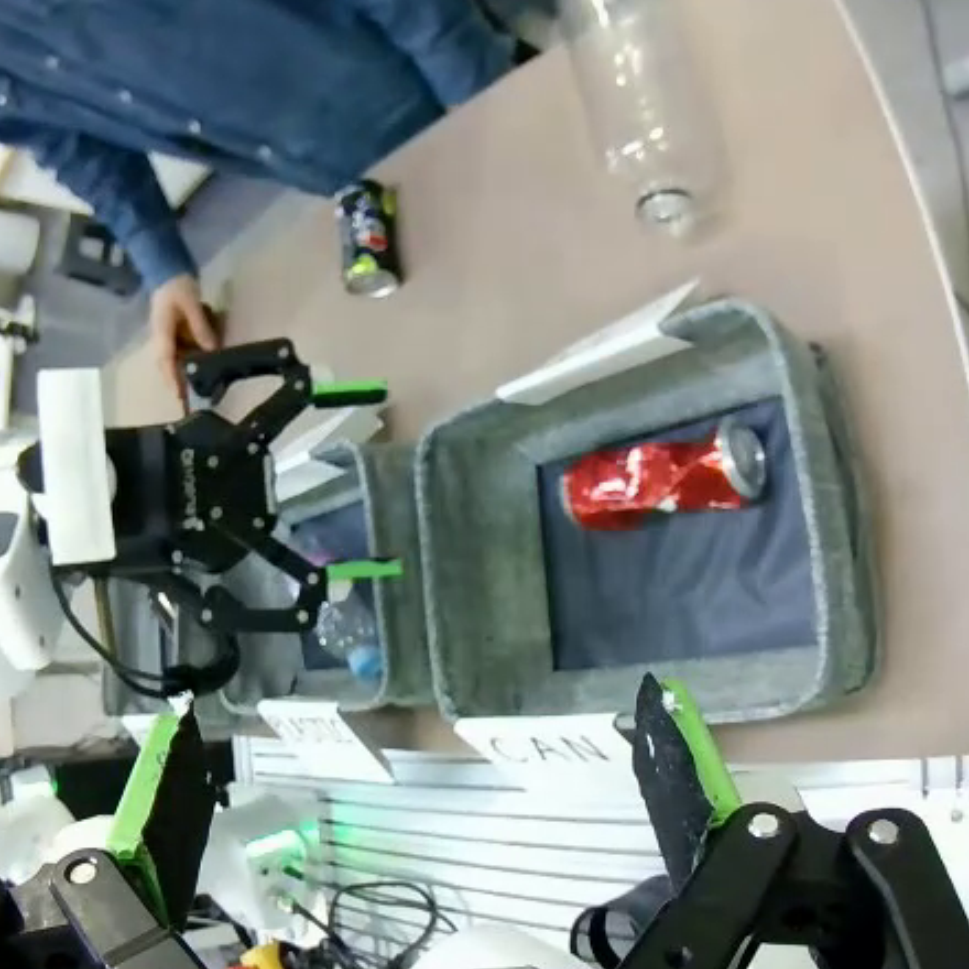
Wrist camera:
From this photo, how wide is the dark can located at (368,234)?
Roughly 56 millimeters.
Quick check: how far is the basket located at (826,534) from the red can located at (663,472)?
Roughly 132 millimeters.
